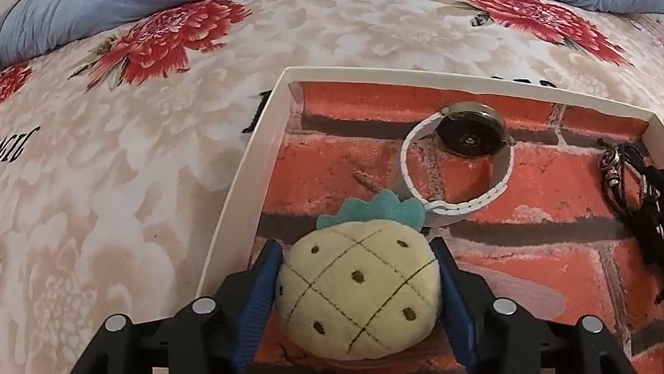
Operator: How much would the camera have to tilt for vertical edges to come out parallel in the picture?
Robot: 51°
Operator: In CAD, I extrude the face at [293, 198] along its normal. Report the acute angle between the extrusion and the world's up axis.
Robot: 1°
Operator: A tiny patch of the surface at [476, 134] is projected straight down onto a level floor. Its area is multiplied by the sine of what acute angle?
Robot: 0°
